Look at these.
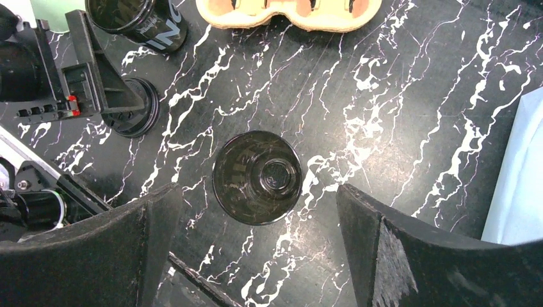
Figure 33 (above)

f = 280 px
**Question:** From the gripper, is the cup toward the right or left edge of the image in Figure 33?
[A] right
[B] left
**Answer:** B

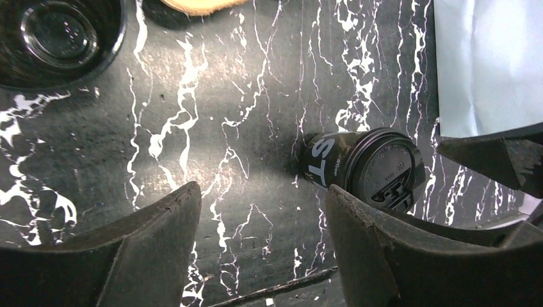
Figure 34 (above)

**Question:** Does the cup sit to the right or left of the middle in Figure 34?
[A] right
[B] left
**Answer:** A

